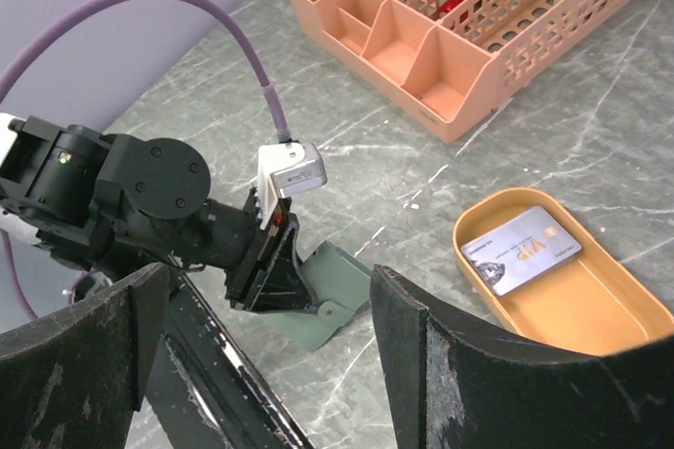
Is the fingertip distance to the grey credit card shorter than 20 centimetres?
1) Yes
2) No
2) No
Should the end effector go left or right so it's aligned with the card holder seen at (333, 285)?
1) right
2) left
1) right
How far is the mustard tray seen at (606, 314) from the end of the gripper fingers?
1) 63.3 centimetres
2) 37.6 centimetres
2) 37.6 centimetres
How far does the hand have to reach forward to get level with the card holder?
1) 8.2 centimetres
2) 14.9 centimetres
2) 14.9 centimetres
